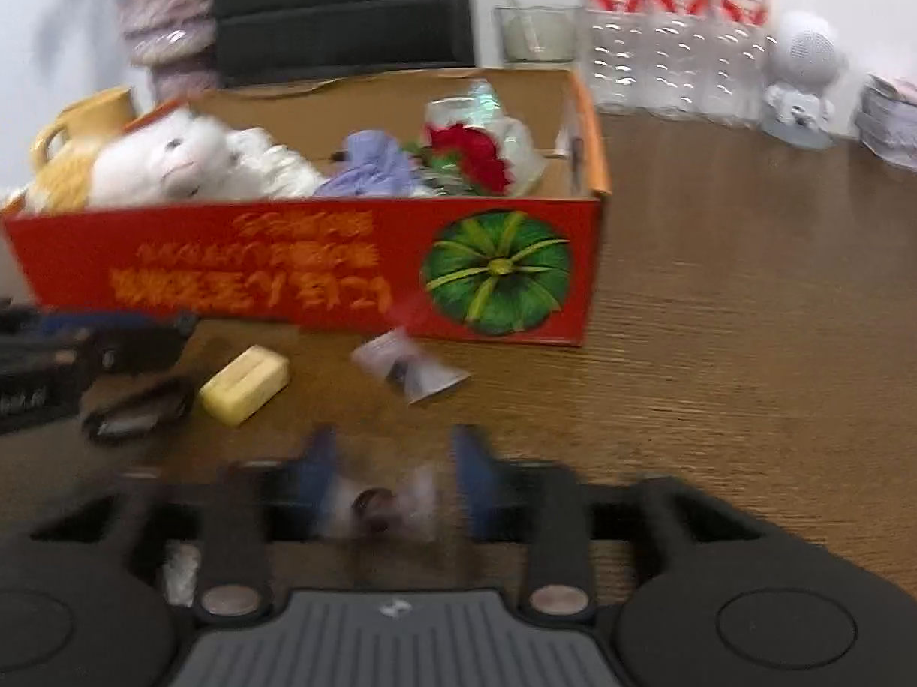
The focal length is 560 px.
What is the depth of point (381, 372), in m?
0.230
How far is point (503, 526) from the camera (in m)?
0.088
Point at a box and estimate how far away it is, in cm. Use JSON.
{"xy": [506, 269], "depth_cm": 21.3}
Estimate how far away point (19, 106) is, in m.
0.803
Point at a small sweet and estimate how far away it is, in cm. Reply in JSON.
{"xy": [256, 374], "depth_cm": 22.1}
